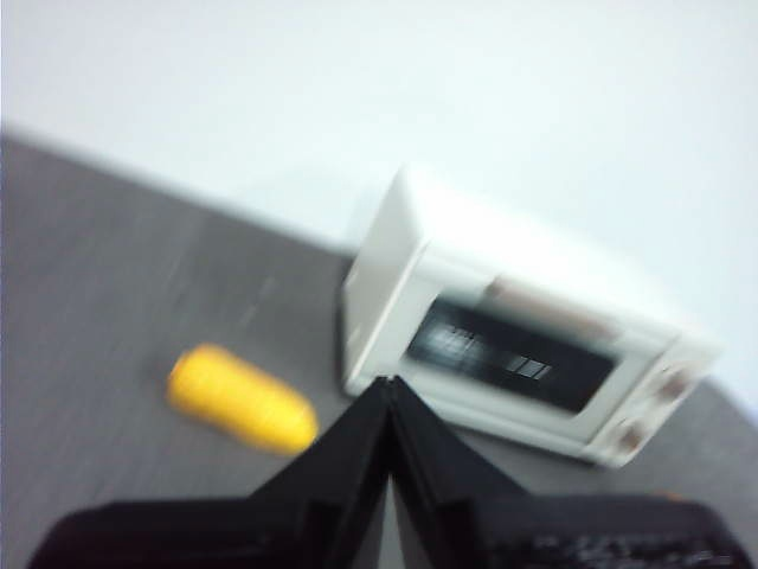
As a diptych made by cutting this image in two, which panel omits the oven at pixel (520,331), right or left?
left
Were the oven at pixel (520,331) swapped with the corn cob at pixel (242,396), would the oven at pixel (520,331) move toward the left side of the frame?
yes
